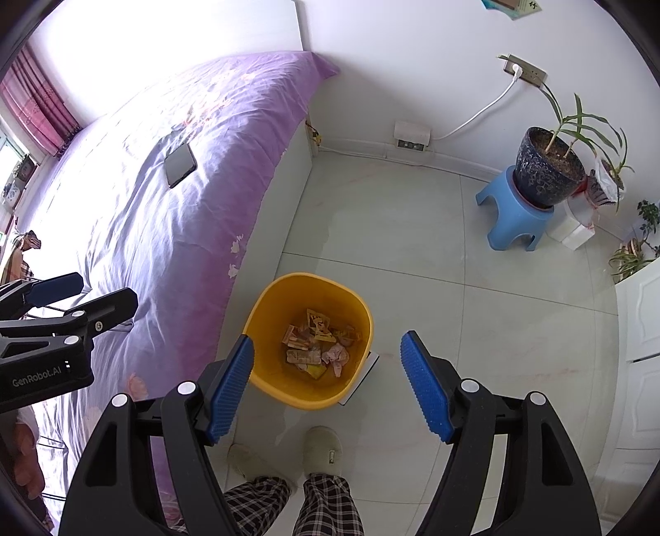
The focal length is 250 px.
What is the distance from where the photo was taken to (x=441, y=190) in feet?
3.10

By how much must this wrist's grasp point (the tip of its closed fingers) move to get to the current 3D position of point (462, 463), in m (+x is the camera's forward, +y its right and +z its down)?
(-0.083, 0.035, 0.015)

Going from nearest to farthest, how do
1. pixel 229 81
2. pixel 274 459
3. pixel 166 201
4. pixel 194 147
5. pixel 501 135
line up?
pixel 166 201, pixel 194 147, pixel 229 81, pixel 274 459, pixel 501 135

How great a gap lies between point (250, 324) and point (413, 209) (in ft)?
2.46

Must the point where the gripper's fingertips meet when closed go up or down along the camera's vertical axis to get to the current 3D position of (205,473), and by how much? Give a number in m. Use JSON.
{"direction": "down", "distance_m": 0.016}

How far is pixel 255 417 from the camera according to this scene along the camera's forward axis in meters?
0.69

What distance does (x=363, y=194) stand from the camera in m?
0.96

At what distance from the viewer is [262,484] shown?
1.644 feet

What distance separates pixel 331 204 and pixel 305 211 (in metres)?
0.10

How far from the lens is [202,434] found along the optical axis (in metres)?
0.06

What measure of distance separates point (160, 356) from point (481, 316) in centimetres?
89.0

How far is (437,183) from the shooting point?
0.96 meters

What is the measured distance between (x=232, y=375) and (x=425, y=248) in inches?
33.83

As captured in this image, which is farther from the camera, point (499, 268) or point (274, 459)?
point (499, 268)

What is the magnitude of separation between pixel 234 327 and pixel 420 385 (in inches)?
25.35

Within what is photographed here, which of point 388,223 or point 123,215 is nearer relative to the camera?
point 123,215

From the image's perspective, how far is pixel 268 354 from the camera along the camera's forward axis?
516mm

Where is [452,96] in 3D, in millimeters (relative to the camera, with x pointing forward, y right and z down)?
(653, 431, -612)

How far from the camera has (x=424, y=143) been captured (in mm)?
876

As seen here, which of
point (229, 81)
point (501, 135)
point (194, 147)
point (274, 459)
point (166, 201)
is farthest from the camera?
point (501, 135)

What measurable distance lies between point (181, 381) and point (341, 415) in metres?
0.50

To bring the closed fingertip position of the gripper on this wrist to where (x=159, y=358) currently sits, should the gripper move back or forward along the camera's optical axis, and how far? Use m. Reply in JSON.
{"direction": "forward", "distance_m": 0.194}

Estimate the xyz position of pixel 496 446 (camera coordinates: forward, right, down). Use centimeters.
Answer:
(56.3, 56.5, 59.1)

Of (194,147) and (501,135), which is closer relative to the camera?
(194,147)

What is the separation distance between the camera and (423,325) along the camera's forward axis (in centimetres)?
75.5

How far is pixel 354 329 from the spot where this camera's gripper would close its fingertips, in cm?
45.5

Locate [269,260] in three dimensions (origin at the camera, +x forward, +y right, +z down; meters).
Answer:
(0.794, -0.192, -0.035)
